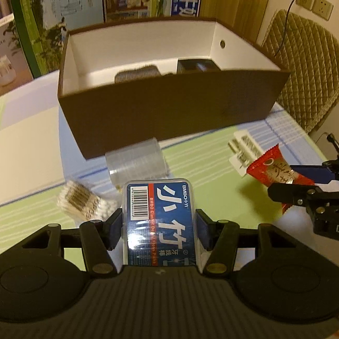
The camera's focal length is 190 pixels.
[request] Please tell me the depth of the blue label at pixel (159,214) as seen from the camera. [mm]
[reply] Looks like 135mm.
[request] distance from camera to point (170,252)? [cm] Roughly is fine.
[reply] I'd estimate 12cm.
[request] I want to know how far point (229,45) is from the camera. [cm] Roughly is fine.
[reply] Maybe 36cm.
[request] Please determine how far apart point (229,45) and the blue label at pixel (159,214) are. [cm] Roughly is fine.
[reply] Around 41cm, point to point.
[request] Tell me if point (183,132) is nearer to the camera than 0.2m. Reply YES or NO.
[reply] NO.
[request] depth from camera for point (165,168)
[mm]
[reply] It's 256mm away.
